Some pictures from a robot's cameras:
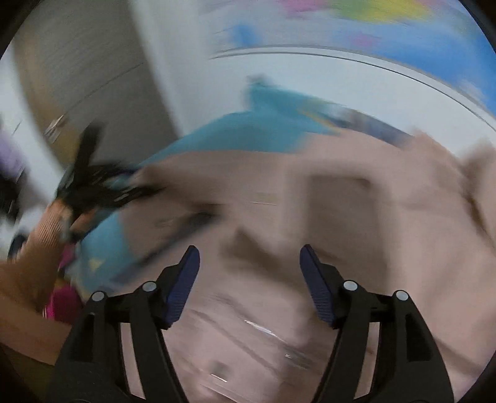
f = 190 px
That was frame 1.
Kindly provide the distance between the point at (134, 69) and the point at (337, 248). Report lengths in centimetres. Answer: 147.1 centimetres
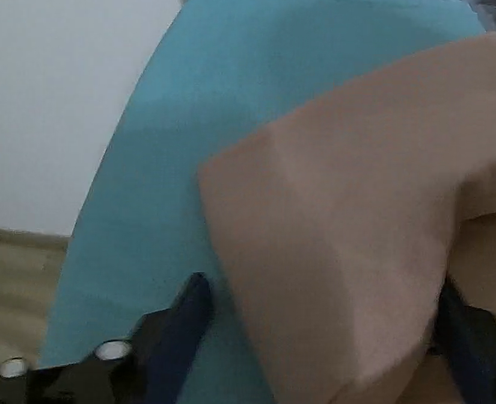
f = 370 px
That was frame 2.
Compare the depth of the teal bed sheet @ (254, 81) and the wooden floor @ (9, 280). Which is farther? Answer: the wooden floor
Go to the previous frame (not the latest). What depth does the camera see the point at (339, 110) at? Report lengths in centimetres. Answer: 30.8 centimetres
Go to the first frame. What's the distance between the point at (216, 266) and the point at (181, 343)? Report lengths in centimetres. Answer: 9.2 centimetres
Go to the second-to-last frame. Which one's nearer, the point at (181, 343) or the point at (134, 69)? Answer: the point at (181, 343)
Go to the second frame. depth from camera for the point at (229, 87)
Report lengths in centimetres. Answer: 20.0 centimetres
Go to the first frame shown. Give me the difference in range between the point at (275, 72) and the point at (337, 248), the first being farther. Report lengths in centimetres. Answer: 22.9 centimetres
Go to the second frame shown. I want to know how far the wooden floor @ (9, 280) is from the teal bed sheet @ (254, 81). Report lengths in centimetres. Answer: 123.2 centimetres
